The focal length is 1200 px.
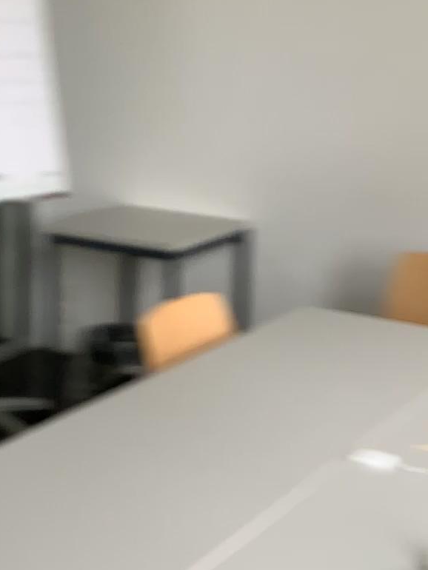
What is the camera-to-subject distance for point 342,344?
3247 mm

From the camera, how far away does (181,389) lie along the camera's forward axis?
9.11 ft

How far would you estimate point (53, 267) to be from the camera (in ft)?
15.0

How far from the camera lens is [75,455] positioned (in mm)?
2363

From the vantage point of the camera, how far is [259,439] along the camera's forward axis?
98.6 inches

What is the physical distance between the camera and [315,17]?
15.2 ft

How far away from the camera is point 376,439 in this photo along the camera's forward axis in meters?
2.55
